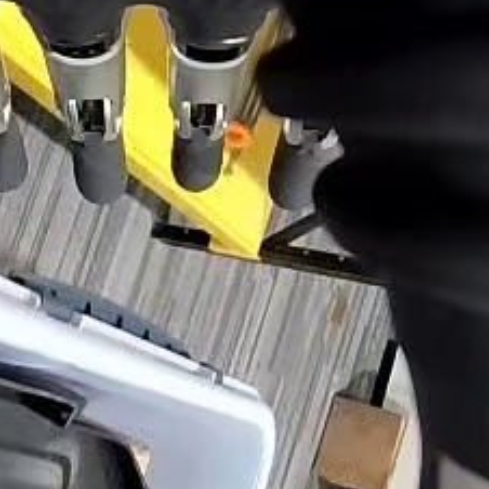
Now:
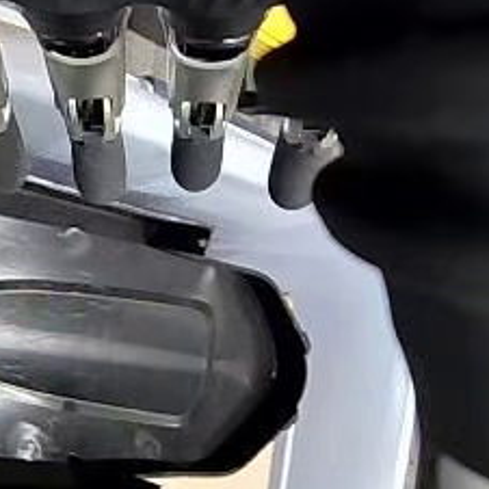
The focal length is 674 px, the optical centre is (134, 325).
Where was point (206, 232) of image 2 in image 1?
[77, 399]
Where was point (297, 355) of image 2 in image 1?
out of view
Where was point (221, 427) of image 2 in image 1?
out of view
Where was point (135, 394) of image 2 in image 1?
out of view
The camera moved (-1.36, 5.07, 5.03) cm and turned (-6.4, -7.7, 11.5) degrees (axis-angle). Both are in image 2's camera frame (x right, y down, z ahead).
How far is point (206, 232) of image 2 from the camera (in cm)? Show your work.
Same point in image 1: (77, 399)
Lens distortion: small
Corrected for the turn = (77, 399) rotated by (6.4, 7.7, -11.5) degrees = (176, 325)
Shift in y = 325 − 232 = 93 px
Pixels from centre = 325 − 325 = 0 px
Depth = (focal length × move down − pixels from centre × move ahead) ÷ shift = (674 × 5.07 − 0 × 5.03) ÷ 93 = (3417.18 − 0) ÷ 93 = 3417.18 ÷ 93 = 36.7 cm
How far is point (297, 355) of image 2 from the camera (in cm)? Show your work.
Same point in image 1: out of view, so can't triangulate
Depth ≈ 42.2 cm
